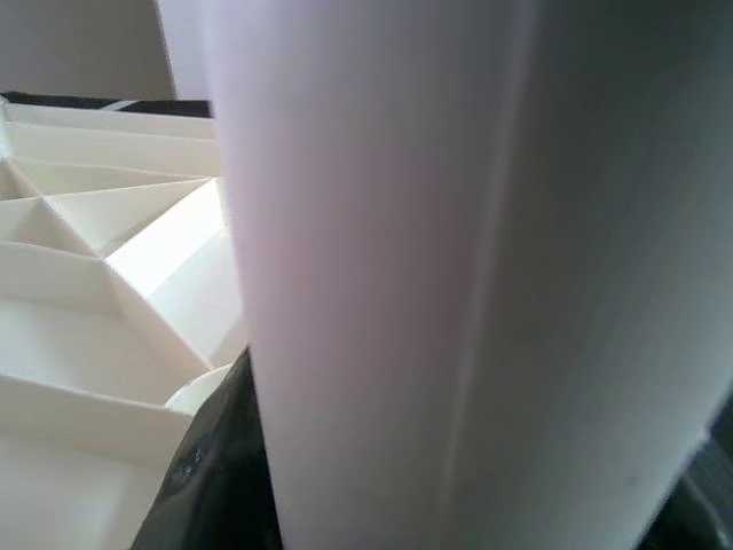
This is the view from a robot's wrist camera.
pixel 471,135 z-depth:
4.3 cm
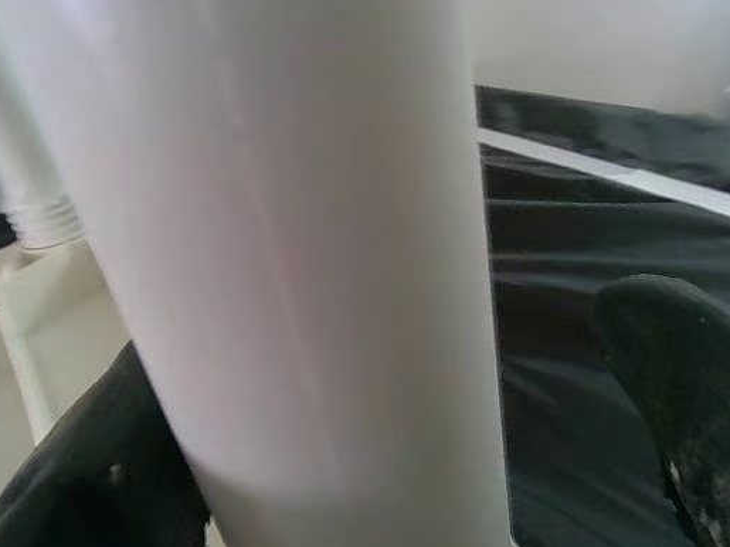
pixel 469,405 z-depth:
6.7 cm
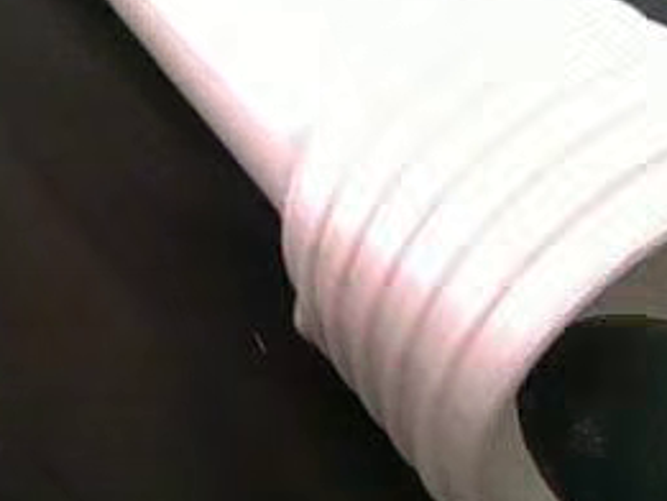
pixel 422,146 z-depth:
9.8 cm
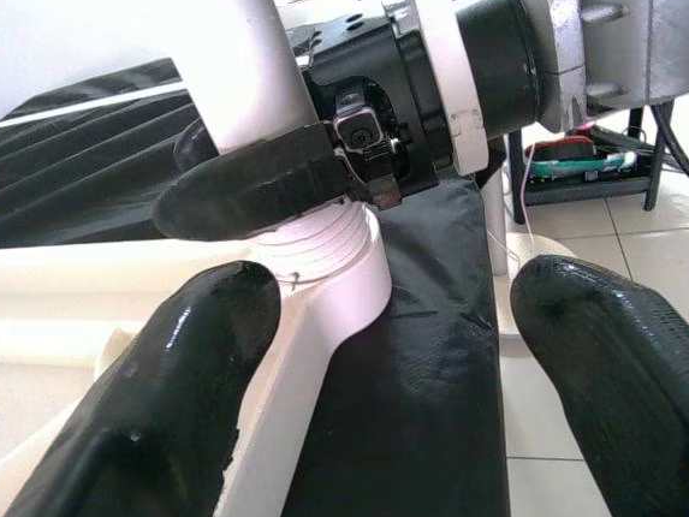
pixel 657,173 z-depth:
95.5 cm
